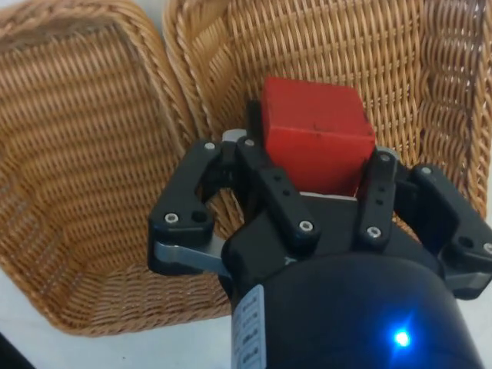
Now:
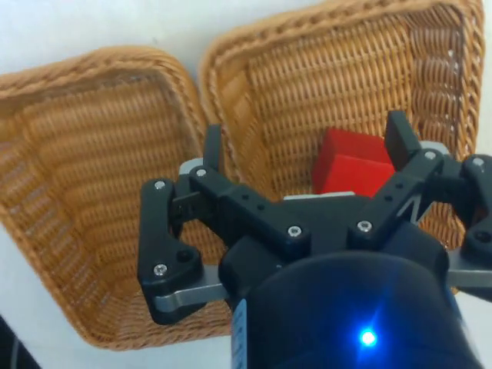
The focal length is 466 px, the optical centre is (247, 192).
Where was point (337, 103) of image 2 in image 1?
[334, 55]
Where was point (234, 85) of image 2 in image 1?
[209, 35]
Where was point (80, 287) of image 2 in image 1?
[46, 270]
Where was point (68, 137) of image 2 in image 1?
[17, 101]
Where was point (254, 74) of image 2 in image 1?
[234, 21]
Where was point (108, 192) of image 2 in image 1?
[71, 164]
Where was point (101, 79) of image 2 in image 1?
[51, 31]
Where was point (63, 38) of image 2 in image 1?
out of view
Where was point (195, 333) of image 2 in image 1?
[176, 317]
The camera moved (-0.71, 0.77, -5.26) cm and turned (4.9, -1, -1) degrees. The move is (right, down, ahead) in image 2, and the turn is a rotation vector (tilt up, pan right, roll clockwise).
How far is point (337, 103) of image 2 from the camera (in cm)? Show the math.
Same point in image 1: (334, 55)
Lens distortion: small
Corrected for the turn = (334, 55) rotated by (-4.9, 1, 1) degrees = (343, 99)
Shift in x = 343 − 337 = 6 px, too small to triangulate
Depth ≈ 38.5 cm
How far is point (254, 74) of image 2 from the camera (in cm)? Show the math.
Same point in image 1: (234, 21)
Lens distortion: small
Corrected for the turn = (234, 21) rotated by (-4.9, 1, 1) degrees = (245, 65)
Shift in x = 245 − 254 = -9 px, too small to triangulate
Depth ≈ 37.3 cm
